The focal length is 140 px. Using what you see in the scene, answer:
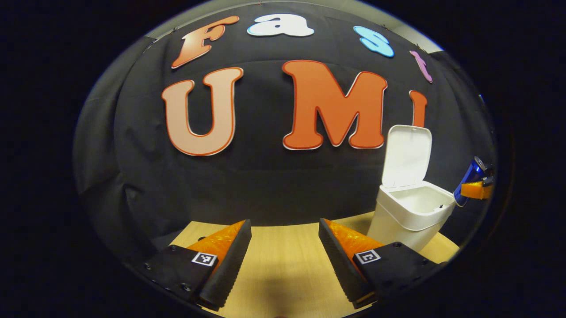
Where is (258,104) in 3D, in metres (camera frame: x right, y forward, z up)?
(-0.063, 0.343, 0.175)

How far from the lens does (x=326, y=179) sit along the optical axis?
42.3 cm

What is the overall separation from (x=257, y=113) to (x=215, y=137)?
140mm

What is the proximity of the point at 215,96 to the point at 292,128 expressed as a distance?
0.802ft

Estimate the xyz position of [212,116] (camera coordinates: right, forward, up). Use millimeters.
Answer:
(-196, 346, 147)

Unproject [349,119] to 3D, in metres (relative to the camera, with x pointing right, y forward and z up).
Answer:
(0.195, 0.361, 0.144)

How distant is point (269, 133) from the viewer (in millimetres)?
370

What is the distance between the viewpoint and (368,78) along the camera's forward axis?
318 mm

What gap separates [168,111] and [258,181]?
413mm

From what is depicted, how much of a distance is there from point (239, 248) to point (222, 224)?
0.484 meters

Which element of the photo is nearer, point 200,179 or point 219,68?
point 219,68

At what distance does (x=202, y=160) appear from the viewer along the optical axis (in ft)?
1.269

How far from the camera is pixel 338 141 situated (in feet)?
1.262

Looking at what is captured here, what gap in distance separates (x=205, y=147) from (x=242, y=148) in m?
0.117

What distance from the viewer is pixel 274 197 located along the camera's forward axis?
1.433 feet

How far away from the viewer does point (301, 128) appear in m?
0.366

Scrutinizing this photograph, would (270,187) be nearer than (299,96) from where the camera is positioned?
No

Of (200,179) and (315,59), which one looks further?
(200,179)

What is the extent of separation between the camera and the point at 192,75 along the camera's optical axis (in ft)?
0.983

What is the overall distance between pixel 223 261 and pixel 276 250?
414 mm

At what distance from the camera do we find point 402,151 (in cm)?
29.2
